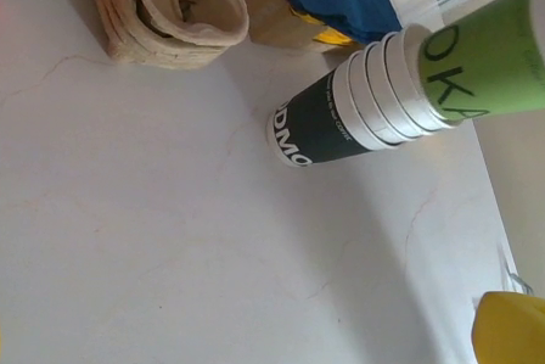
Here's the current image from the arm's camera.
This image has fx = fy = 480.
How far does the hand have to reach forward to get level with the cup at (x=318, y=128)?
12.1 in

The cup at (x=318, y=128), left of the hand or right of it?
right

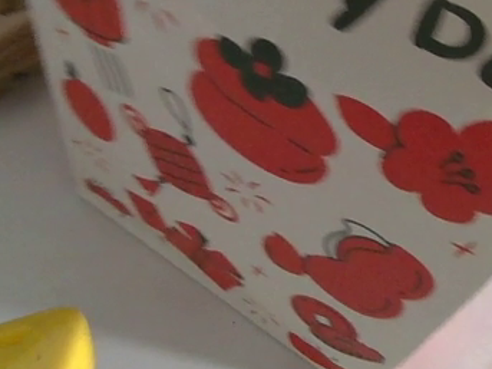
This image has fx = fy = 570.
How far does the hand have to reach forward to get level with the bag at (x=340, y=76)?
2.6 in

